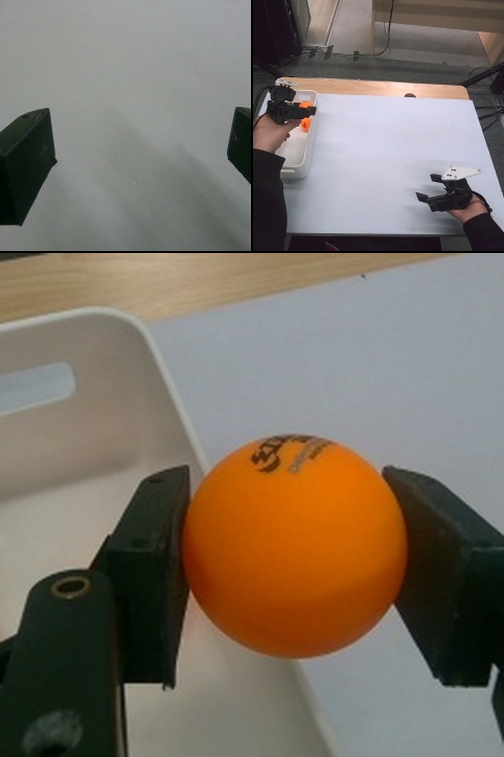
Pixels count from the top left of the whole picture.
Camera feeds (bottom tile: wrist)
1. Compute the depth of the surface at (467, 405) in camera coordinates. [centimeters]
30.9 cm.
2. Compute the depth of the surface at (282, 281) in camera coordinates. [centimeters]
36.3 cm.
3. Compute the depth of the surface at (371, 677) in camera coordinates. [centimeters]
23.1 cm.
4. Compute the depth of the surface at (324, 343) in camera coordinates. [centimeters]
31.5 cm.
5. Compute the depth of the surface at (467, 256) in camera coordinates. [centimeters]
37.1 cm.
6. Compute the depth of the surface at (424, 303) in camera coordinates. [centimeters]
34.3 cm.
